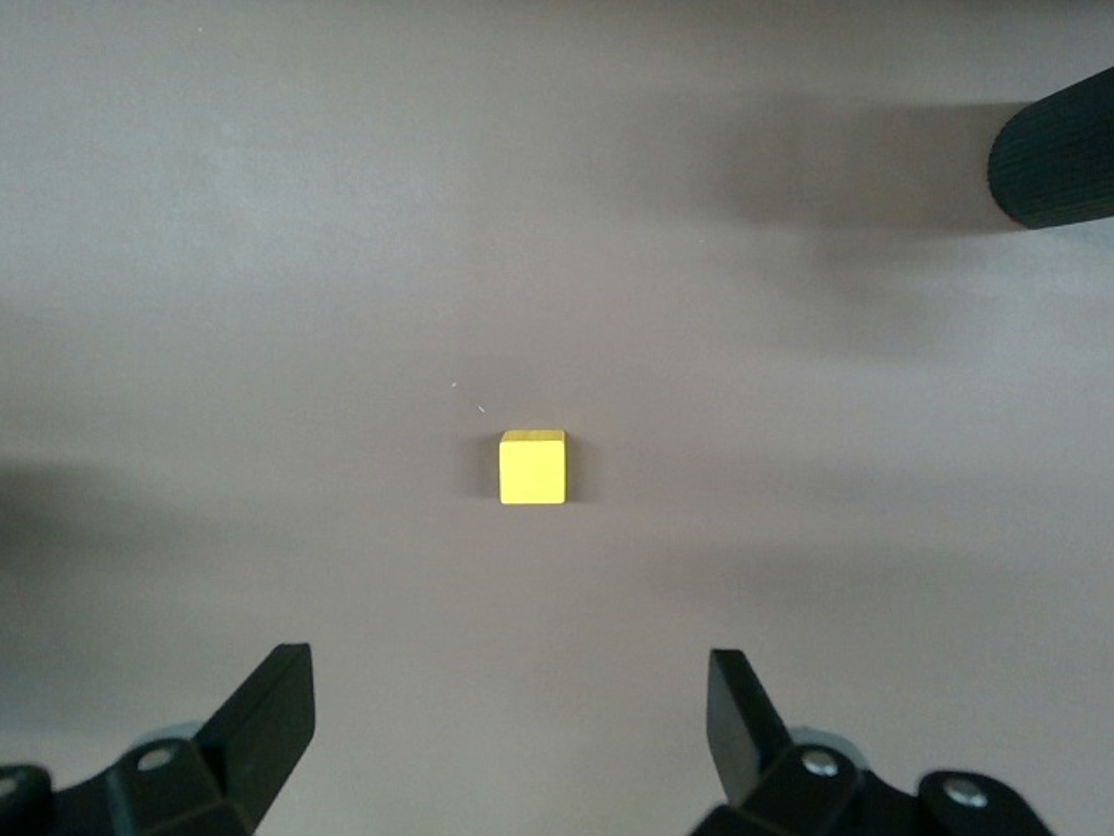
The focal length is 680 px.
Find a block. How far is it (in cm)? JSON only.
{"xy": [533, 469], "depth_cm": 51.6}
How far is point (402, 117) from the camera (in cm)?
52.3
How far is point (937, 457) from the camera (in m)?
0.56
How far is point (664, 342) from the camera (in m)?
0.55
